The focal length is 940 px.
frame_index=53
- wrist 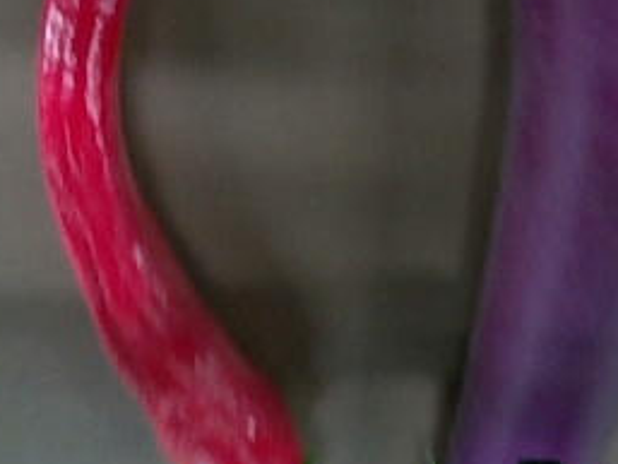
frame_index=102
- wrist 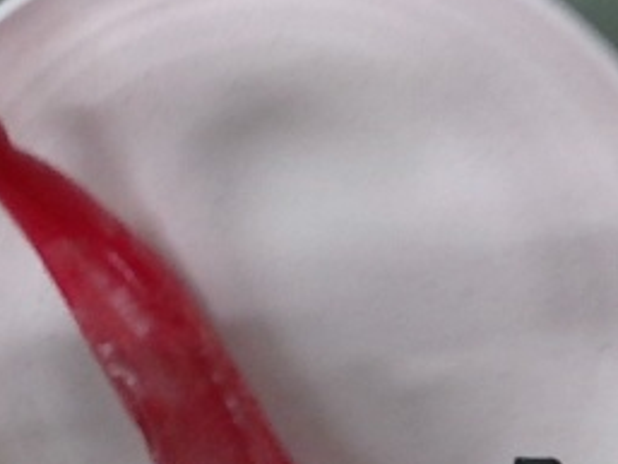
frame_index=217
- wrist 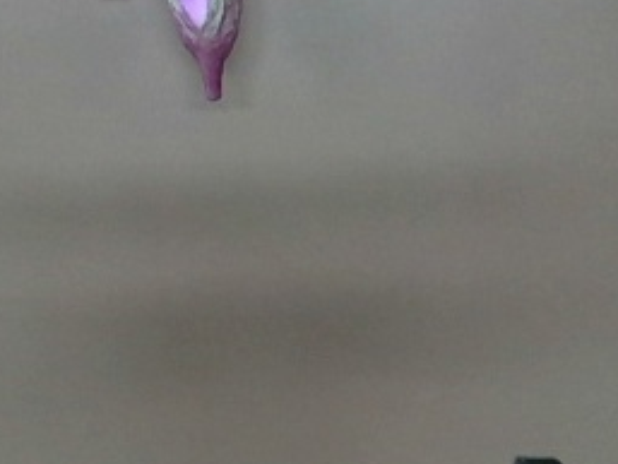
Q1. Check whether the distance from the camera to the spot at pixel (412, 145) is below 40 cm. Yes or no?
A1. No

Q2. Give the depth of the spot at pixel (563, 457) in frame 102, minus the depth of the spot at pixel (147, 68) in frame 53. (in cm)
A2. 3.3 cm

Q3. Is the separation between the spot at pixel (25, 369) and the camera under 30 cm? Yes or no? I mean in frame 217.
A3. No

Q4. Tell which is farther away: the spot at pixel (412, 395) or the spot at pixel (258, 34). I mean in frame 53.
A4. The spot at pixel (412, 395)

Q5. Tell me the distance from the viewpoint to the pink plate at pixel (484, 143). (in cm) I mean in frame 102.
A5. About 21.8 cm

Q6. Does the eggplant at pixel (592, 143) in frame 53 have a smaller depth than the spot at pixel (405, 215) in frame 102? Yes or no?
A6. Yes

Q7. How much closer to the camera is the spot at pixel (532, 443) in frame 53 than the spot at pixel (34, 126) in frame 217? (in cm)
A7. 33.5 cm

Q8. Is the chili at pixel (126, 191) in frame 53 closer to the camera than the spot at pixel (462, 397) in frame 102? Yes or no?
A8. Yes

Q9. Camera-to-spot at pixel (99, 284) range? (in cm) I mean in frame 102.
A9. About 20.6 cm

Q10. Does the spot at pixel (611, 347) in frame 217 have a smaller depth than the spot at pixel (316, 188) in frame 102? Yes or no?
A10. No

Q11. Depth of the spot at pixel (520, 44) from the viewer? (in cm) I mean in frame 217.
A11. About 54.7 cm

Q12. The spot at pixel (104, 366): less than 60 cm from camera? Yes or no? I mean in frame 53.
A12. Yes

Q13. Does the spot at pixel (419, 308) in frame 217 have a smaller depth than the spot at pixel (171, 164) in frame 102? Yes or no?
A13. No

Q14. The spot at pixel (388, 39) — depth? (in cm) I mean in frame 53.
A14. About 20.0 cm

